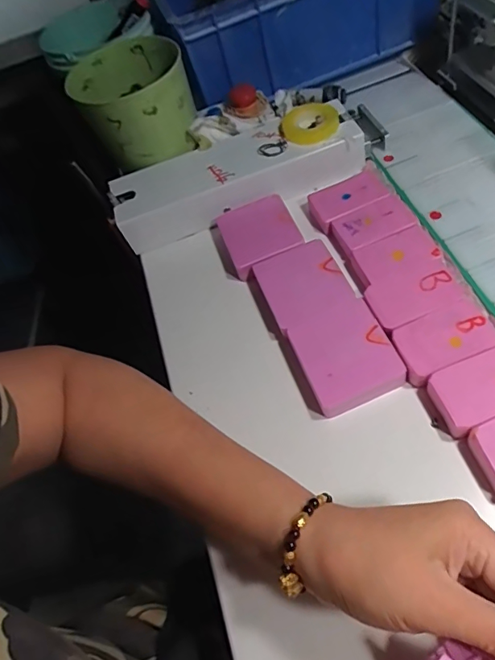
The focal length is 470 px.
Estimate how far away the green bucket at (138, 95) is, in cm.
48.1
